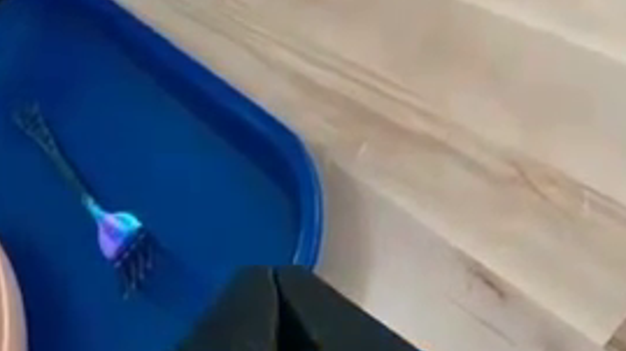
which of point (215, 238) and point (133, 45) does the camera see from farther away point (133, 45)
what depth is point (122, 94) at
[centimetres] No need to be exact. 43
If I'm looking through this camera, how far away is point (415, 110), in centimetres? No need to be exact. 33
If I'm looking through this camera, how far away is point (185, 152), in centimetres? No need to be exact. 39
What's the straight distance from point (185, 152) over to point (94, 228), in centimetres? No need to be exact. 7
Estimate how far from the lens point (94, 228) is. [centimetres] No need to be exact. 39
